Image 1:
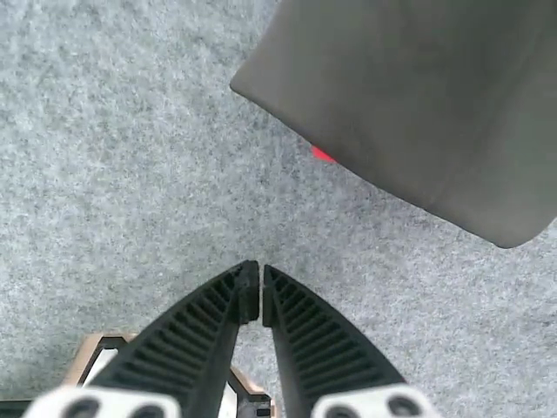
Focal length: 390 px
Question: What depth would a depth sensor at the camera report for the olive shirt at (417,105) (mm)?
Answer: 163

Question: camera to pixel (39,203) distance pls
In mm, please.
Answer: 233

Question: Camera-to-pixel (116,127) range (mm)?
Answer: 221

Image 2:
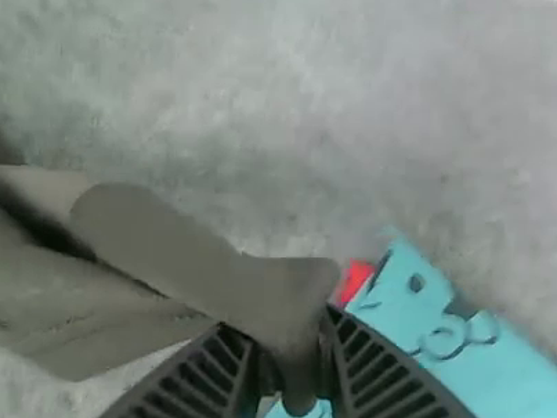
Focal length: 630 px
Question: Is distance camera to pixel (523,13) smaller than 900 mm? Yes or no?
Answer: Yes

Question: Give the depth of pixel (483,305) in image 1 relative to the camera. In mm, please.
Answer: 269

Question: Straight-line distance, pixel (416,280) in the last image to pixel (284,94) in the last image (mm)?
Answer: 125

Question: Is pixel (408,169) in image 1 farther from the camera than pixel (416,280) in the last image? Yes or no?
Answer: No

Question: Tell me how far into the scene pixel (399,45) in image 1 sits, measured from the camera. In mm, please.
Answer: 160

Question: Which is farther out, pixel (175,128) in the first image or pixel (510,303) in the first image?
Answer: pixel (510,303) in the first image

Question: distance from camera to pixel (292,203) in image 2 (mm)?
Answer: 343

